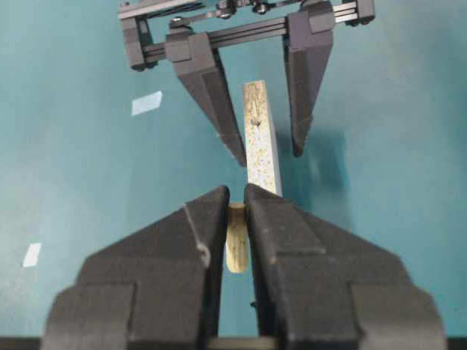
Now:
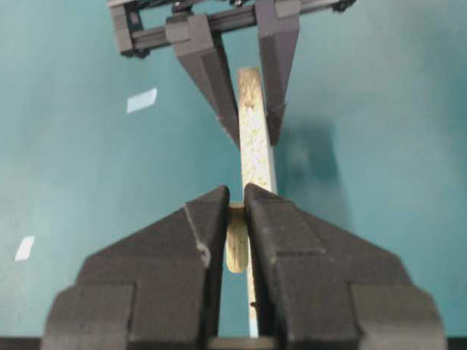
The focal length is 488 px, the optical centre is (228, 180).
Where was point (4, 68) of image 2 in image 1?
[5, 62]
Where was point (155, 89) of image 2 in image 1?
[160, 92]
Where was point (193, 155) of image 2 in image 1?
[200, 162]
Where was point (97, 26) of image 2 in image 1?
[101, 19]
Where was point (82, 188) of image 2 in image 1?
[89, 193]
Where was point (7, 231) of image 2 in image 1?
[14, 236]
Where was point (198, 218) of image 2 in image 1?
on the gripper
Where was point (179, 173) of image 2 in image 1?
[186, 181]
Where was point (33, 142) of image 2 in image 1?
[38, 142]
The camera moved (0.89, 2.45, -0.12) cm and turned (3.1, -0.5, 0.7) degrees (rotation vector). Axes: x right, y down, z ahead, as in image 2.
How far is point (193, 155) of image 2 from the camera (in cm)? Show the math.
Same point in image 1: (200, 162)
Lens distortion: small
Corrected for the turn = (200, 162) rotated by (-3.1, 0.5, -0.7) degrees = (204, 189)
Shift in y = 189 - 155 = 34 px
Pixels from centre = 189 - 180 = 9 px
Depth = (focal length * move down - pixels from centre * move ahead) / shift = (488 * 2.45 - 9 * (-0.12)) / 34 = (1195.6 - (-1.08)) / 34 = 1196.68 / 34 = 35.2 cm
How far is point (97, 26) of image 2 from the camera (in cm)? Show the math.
Same point in image 1: (101, 19)
Lens distortion: small
Corrected for the turn = (101, 19) rotated by (-3.1, 0.5, -0.7) degrees = (106, 50)
Shift in y = 50 - 26 = 24 px
Pixels from centre = 50 - 180 = -130 px
Depth = (focal length * move down - pixels from centre * move ahead) / shift = (488 * 2.45 - (-130) * (-0.12)) / 24 = (1195.6 - 15.6) / 24 = 1180 / 24 = 49.2 cm
